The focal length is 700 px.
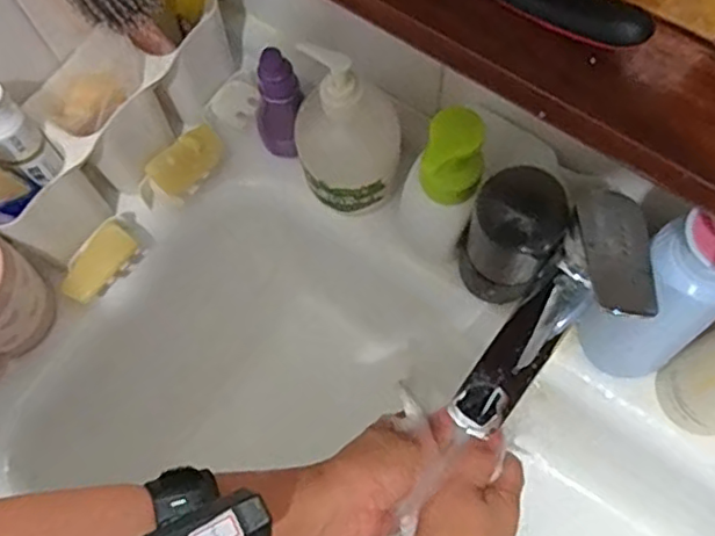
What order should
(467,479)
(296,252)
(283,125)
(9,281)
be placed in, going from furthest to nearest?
(296,252) > (283,125) > (9,281) > (467,479)

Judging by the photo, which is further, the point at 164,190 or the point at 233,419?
the point at 233,419

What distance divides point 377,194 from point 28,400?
13.41 inches

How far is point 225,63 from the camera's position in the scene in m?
0.61

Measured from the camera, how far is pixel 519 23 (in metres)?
0.28

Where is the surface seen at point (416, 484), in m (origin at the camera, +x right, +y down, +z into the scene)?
(0.039, 0.143, 0.461)

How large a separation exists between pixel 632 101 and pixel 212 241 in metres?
0.43

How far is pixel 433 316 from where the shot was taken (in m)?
0.69

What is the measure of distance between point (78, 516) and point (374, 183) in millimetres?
318

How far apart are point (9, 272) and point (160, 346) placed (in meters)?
0.17

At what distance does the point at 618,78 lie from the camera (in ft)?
0.89

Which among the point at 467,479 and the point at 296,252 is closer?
the point at 467,479

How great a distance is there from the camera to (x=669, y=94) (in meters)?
0.27

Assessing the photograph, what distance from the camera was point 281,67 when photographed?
1.747 feet

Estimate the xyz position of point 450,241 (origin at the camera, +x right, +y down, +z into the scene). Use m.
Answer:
(0.071, -0.020, 0.532)

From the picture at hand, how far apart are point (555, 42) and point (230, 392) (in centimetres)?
48.9

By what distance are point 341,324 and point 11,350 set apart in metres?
0.29

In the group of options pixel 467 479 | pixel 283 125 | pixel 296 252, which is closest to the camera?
pixel 467 479

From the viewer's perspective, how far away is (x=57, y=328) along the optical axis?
58.8 cm

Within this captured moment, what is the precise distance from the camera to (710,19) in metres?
0.26

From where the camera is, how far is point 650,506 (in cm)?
60.7

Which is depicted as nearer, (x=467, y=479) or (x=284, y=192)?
(x=467, y=479)

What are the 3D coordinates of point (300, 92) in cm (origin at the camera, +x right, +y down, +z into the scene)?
(-4.6, -14.0, 55.6)
